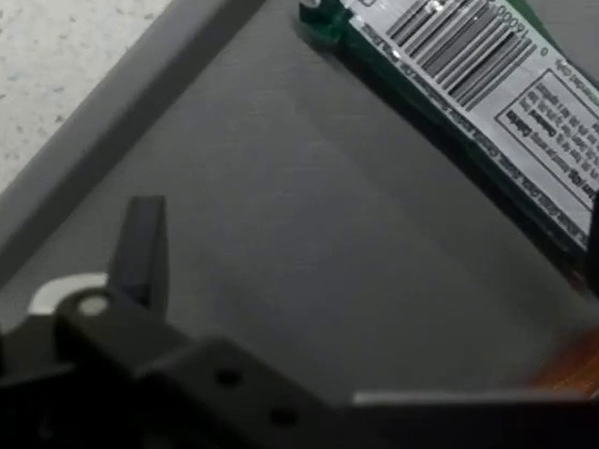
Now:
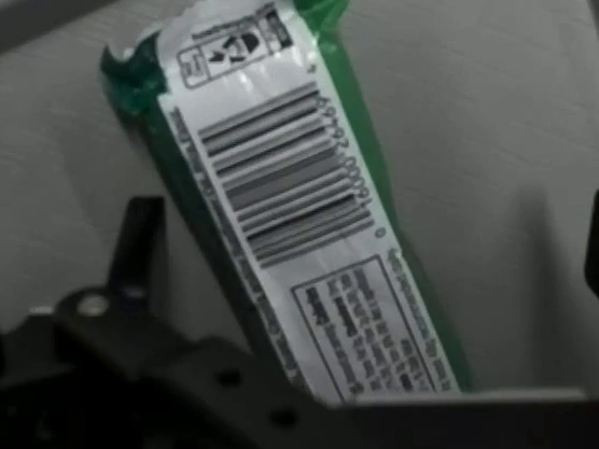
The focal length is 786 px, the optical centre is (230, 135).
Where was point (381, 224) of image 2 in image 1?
[542, 45]
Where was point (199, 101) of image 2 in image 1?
[379, 11]
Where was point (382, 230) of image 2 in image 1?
[545, 49]
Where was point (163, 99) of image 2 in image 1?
[353, 21]
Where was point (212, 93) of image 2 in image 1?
[385, 1]
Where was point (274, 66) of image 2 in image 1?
out of view
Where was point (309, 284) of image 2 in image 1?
[507, 109]
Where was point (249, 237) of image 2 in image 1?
[450, 92]
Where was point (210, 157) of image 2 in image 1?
[401, 47]
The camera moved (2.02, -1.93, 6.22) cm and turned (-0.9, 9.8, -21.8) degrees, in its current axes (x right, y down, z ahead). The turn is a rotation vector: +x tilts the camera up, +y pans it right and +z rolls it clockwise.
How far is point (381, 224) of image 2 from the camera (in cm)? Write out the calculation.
Match in image 1: (542, 45)
Lens distortion: small
With the camera's turn undone = (542, 45) rotated by (0.9, -9.8, 21.8) degrees = (411, 129)
Disparity in y = 129 - 224 = -95 px
Pixels from centre = 129 - 135 = -6 px
Depth = (focal length × move down - pixels from centre × move ahead) / disparity = (786 × (-1.93) - (-6) × 6.22) / (-95) = (-1516.98 - (-37.32)) / (-95) = -1479.66 / (-95) = 15.6 cm
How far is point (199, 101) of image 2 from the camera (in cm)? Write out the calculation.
Match in image 1: (379, 11)
Lens distortion: small
With the camera's turn undone = (379, 11) rotated by (0.9, -9.8, 21.8) degrees = (283, 39)
Disparity in x = 283 - 199 = 84 px
Pixels from centre = 283 - 230 = 53 px
Depth = (focal length × move right - pixels from centre × move ahead) / disparity = (786 × 2.02 - 53 × 6.22) / 84 = (1587.72 - 329.66) / 84 = 1258.06 / 84 = 15.0 cm
